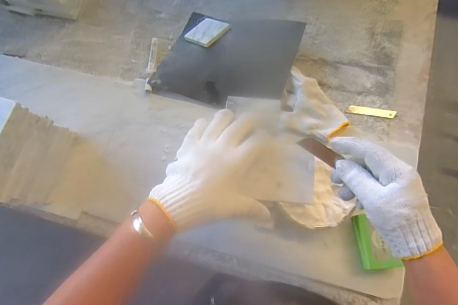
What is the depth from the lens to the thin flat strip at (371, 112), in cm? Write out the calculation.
Opposite edges: (347, 108), (396, 115)
Real size across the line of sight ≈ 10.5 cm
Apparent size = √((396 - 347)² + (115 - 108)²) = 49 px
Focal length ≈ 280 px
Distance = focal length · real size / apparent size = 280 · 10.5 / 49 = 60.0 cm
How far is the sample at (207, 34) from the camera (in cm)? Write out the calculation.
Opposite edges: (184, 36), (229, 25)
Real size across the line of sight ≈ 10.6 cm
Apparent size = √((229 - 184)² + (36 - 25)²) = 46 px
Distance = focal length · real size / apparent size = 280 · 10.6 / 46 = 64.5 cm
